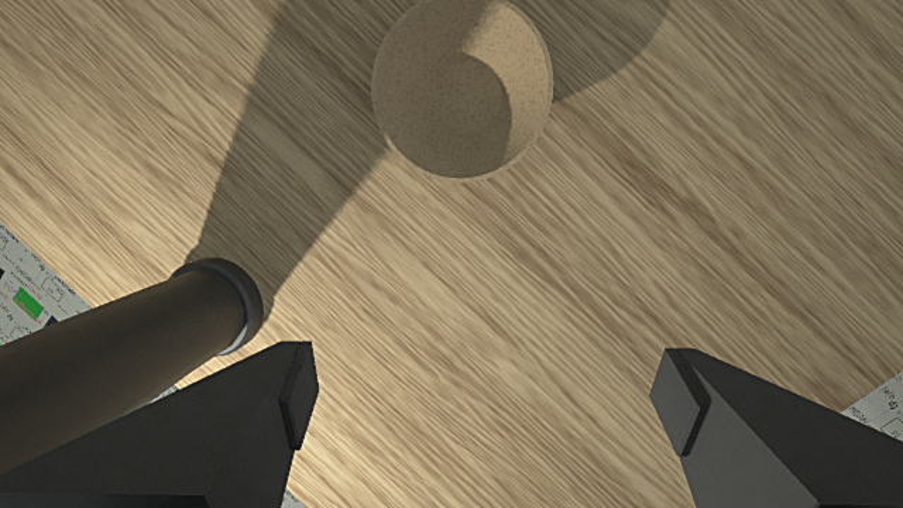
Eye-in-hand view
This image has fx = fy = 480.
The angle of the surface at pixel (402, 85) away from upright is 39°.
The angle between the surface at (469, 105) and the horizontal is 0°.
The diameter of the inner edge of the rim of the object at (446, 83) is 11.9 cm.
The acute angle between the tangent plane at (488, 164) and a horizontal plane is 53°.
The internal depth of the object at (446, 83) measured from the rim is 4.2 cm.
